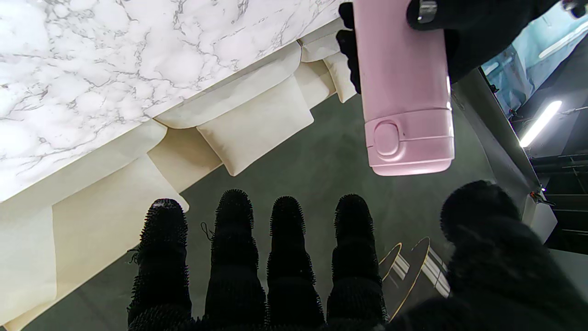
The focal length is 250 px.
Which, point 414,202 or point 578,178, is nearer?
point 414,202

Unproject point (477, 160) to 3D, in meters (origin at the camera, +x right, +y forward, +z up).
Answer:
(0.787, 1.033, 0.035)

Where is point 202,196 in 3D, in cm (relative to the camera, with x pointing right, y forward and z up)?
(-19.3, 56.9, -6.2)

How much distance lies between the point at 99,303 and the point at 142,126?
34.0 centimetres

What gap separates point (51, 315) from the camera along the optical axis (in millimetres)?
407

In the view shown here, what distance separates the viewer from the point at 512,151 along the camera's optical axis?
1155 mm

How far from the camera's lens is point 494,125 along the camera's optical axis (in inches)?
44.61

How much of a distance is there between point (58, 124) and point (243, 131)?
405 millimetres

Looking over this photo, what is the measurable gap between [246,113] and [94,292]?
1.586ft

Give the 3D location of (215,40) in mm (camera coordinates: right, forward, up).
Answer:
(-93, 322, 165)

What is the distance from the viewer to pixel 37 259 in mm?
412

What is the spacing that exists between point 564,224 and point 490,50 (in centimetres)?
314.6

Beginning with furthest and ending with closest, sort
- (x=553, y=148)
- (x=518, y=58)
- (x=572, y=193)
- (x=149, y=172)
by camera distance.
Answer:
(x=553, y=148), (x=572, y=193), (x=518, y=58), (x=149, y=172)

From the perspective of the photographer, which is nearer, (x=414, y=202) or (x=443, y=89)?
(x=443, y=89)

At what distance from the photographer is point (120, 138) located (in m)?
0.497

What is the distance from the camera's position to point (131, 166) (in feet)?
1.683

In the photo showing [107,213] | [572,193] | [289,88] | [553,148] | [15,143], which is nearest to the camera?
[15,143]

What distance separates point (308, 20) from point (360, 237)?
48.0 centimetres

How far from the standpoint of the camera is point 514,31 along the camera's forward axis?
0.195 meters

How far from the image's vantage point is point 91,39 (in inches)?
7.76

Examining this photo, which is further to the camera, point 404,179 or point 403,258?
point 404,179

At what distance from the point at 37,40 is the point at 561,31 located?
3166 millimetres

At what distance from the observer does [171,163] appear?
1.815 feet
